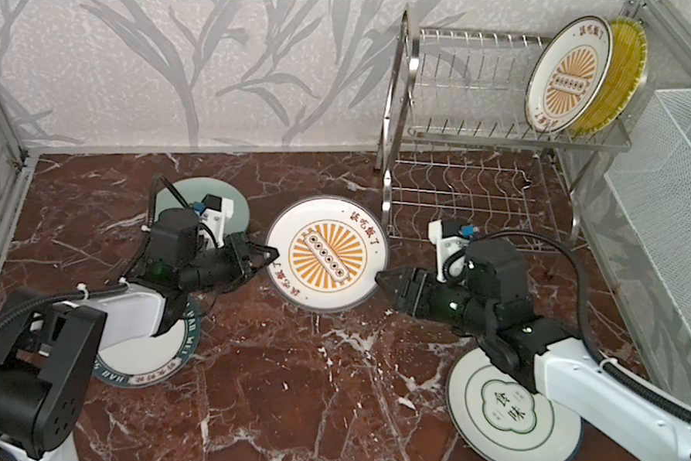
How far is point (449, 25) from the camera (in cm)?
105.7
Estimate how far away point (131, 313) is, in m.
0.641
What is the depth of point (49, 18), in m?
1.034
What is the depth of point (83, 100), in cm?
118.5
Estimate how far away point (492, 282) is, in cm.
66.8
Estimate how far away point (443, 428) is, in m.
0.863
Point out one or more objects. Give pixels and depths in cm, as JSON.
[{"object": "yellow grid plate", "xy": [630, 49], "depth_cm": 80.7}]
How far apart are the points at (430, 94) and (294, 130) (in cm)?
29.3
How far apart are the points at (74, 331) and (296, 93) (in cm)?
78.2
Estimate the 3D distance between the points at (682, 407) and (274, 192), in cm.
78.5
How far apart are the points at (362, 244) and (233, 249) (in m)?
0.221
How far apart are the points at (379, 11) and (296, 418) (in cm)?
71.7
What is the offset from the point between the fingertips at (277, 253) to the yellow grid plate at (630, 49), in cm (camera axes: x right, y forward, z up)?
49.9, -11.0, 29.8
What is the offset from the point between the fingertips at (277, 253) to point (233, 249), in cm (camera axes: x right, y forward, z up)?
-6.6, -8.7, 1.4
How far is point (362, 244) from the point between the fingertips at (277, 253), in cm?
13.8
